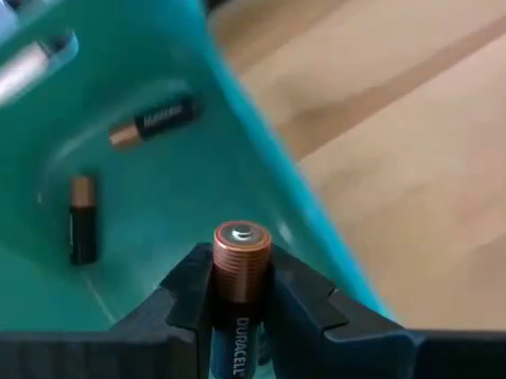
If two balls were rolled at equal speed straight from the camera, one to the copper-topped battery near 242,237 and one to the copper-and-black battery near 175,113, which object would be hit first, the copper-topped battery near 242,237 or the copper-and-black battery near 175,113? -> the copper-topped battery
Which is nearer to bumping into the bottom border of the picture: the copper-topped battery near 242,237 or the copper-and-black battery near 175,113? -> the copper-topped battery
